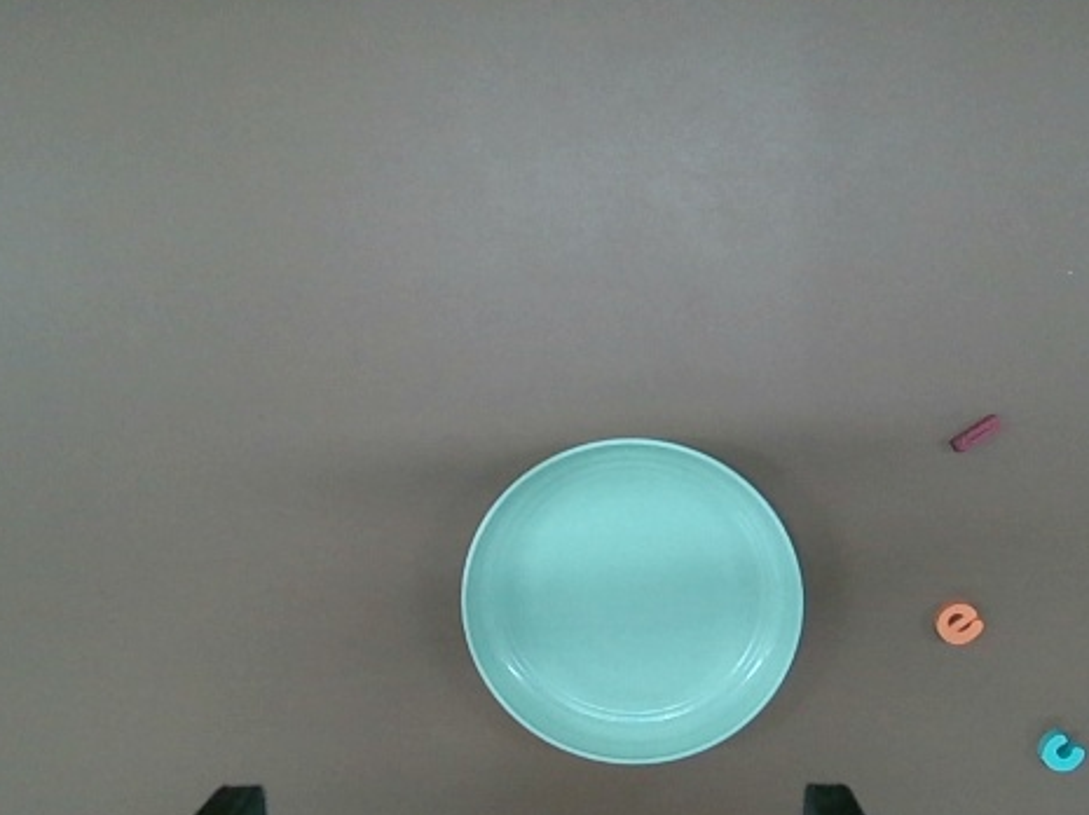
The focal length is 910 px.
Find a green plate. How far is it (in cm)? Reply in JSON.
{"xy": [631, 579], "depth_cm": 54.5}
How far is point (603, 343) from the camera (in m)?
0.53
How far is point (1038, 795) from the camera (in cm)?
55.6
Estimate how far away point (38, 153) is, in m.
0.52
